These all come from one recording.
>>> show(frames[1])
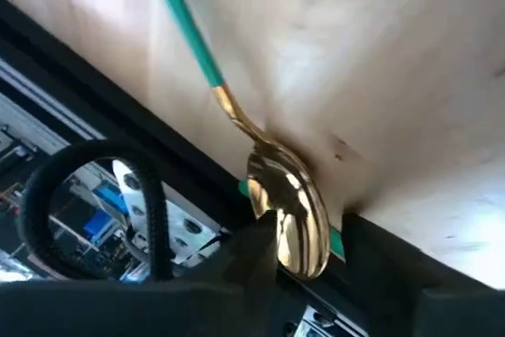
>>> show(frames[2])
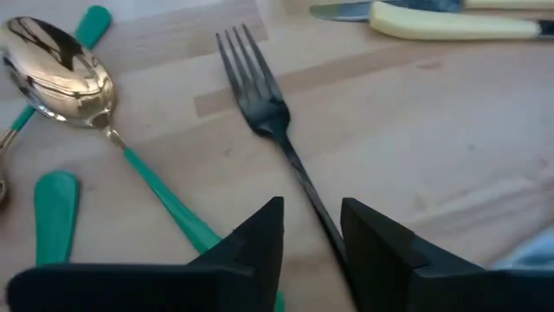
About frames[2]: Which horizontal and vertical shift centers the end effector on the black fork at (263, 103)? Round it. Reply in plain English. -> 1 inch to the left and 1 inch up in the gripper's own frame.
